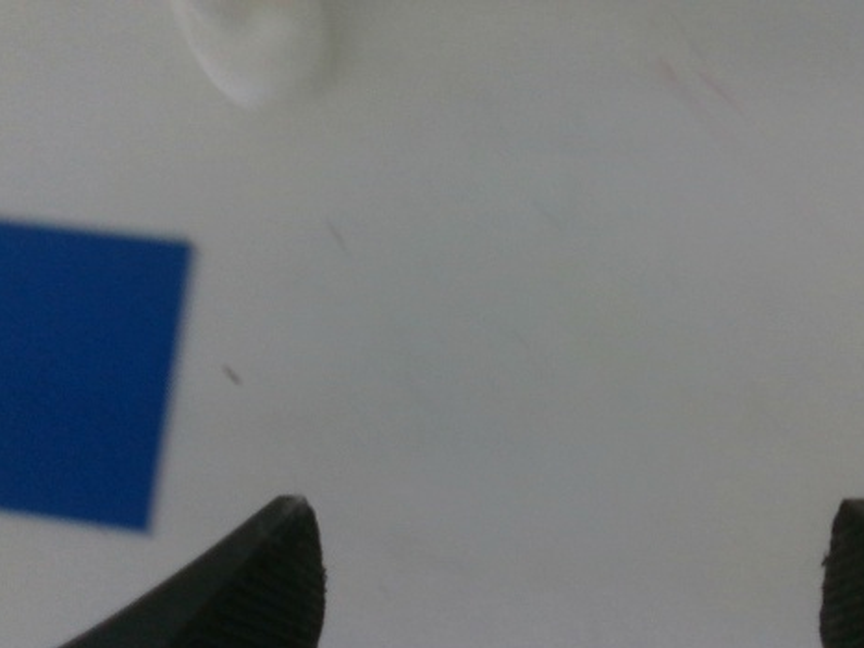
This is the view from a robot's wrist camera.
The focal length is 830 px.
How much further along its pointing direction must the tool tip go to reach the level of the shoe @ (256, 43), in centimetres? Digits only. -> 23.1
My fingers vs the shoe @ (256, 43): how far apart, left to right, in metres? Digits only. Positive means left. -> 0.109
